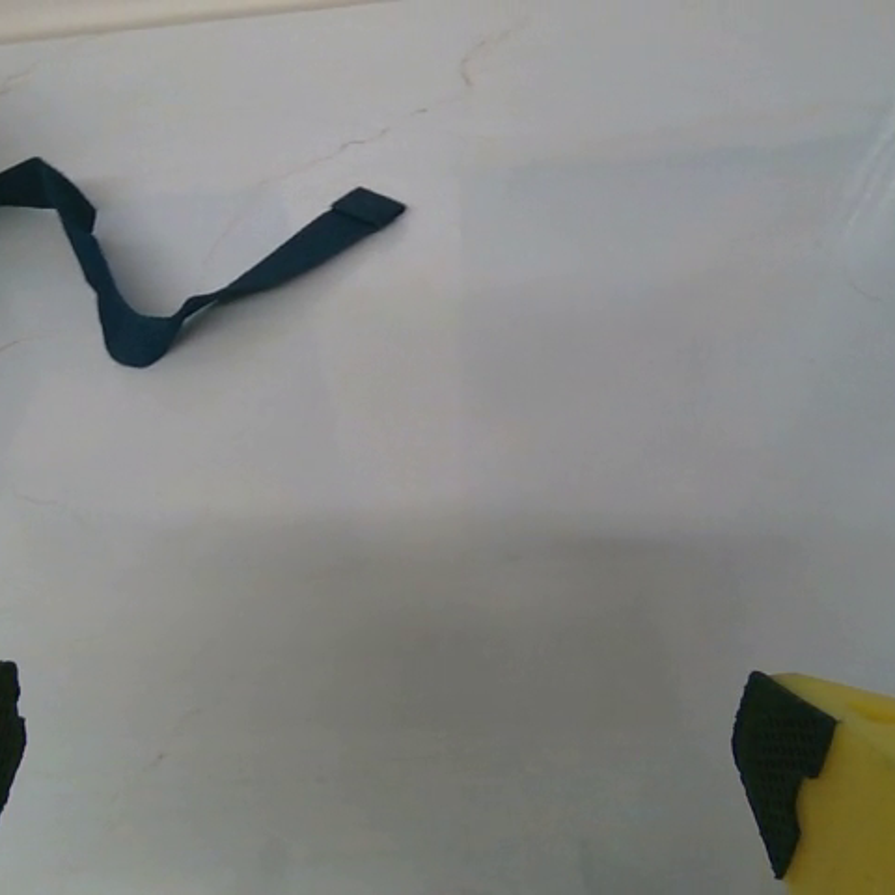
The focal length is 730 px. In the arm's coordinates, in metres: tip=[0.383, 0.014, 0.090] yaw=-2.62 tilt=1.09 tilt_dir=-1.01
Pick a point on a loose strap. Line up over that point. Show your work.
Loose strap: at (140, 340)
Where the gripper would land: (404, 811)
Gap right in the image: about -0.080 m
Gap up in the image: about 0.135 m
Image right, in the arm's axes = (cos(yaw), sin(yaw)) = (cos(-2.62), sin(-2.62)) = (-0.867, -0.498)
Image up, in the arm's axes = (-sin(yaw), cos(yaw)) = (0.498, -0.867)
Move = gap right * image right + gap up * image up = -0.080 * (-0.867, -0.498) + 0.135 * (0.498, -0.867) = (0.137, -0.077) m
New position = tip + move = (0.383, 0.014) + (0.137, -0.077) = (0.520, -0.063) m
Distance to move = sqrt(0.137^2 + (-0.077)^2) = 0.157 m
Lined up before the move (within 0.02 m)? 0.157 >= 0.02, so no
